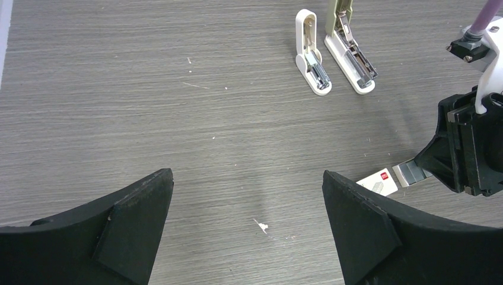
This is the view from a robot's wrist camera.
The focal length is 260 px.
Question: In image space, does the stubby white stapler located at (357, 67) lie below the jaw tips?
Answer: no

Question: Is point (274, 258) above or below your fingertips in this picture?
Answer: below

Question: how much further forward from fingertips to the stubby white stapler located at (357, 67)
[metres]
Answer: 0.230 metres

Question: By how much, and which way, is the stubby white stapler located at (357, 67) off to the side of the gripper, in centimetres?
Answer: right 15.3 centimetres

